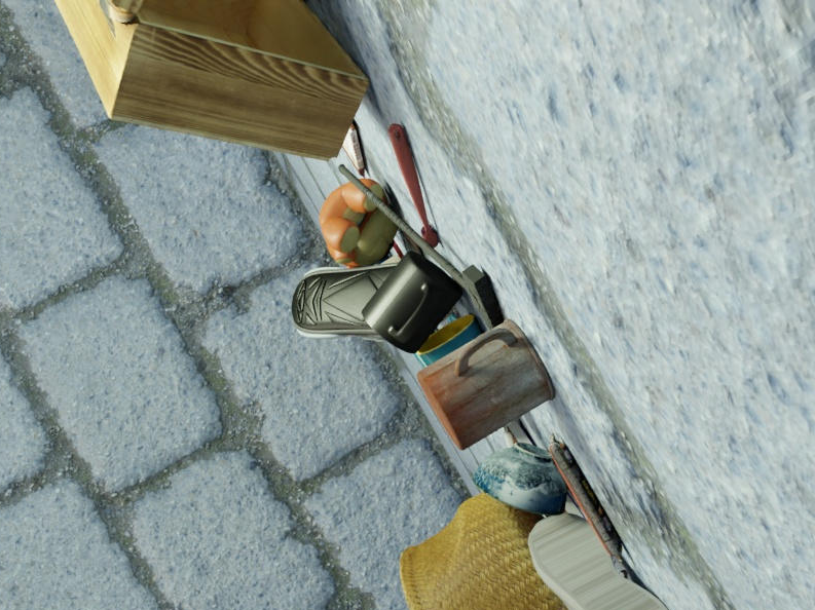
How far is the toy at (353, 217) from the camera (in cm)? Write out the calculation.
Edges: (364, 179), (364, 266)
True span parallel to the image plane ≈ 11.3 cm
Span in pixels = 266 - 179 = 87 px
Focal length ≈ 940 px
Distance = focal length × true span / span in pixels = 940 × 11.3 / 87 = 122.1 cm
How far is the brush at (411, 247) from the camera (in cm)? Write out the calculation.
Edges: (404, 232), (449, 321)
True span parallel to the image plane ≈ 13.2 cm
Span in pixels = √((449 - 404)² + (321 - 232)²) = 100 px
Distance = focal length × true span / span in pixels = 940 × 13.2 / 100 = 124.1 cm
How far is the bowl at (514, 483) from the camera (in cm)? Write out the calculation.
Edges: (473, 481), (564, 481)
True span parallel to the image plane ≈ 10.7 cm
Span in pixels = 564 - 473 = 91 px
Distance = focal length × true span / span in pixels = 940 × 10.7 / 91 = 110.5 cm
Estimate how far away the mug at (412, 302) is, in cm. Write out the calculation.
Edges: (440, 268), (383, 339)
True span parallel to the image plane ≈ 10.0 cm
Span in pixels = √((440 - 383)² + (339 - 268)²) = 91 px
Distance = focal length × true span / span in pixels = 940 × 10.0 / 91 = 103.3 cm
